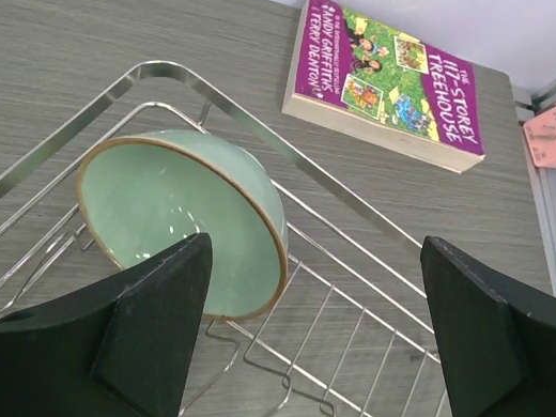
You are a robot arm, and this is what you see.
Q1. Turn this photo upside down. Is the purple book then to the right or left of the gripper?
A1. left

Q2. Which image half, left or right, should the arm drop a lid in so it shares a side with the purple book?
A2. right

